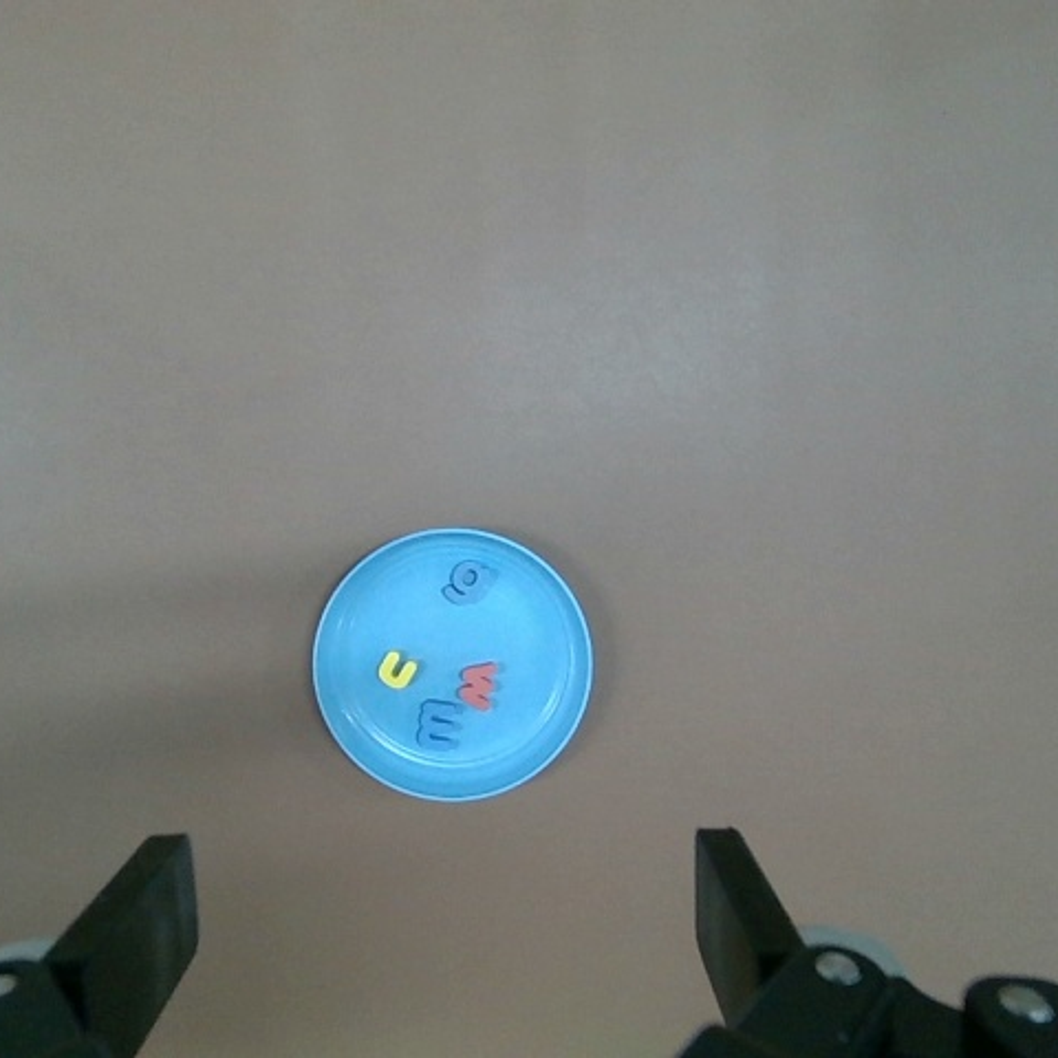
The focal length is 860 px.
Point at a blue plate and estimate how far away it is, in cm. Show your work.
Position in the image: (450, 651)
Edge pixels: (314, 664), (591, 664)
Span in pixels = 591 - 314 = 277 px
Actual span ≈ 19.7 cm
Depth = focal length * actual span / span in pixels = 860 * 19.7 / 277 = 61.2 cm
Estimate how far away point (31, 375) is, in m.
0.603
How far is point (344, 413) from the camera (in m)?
0.609
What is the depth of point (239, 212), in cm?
59.4
